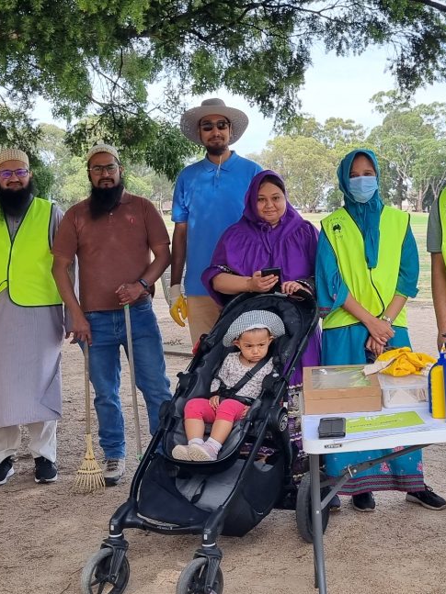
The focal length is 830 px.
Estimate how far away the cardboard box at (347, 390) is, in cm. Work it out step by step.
Endpoints: (302, 393), (381, 387)
Real size: about 31.2 cm
Size in pixels = sqrt((381 - 302)^2 + (393 - 387)^2) = 79 px
Distance = focal length * real size / size in pixels = 830 * 31.2 / 79 = 327.8 cm
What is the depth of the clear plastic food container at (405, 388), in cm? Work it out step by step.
Endpoints: (381, 390), (428, 390)
Real size: about 18.5 cm
Size in pixels = 428 - 381 = 47 px
Distance = focal length * real size / size in pixels = 830 * 18.5 / 47 = 326.7 cm
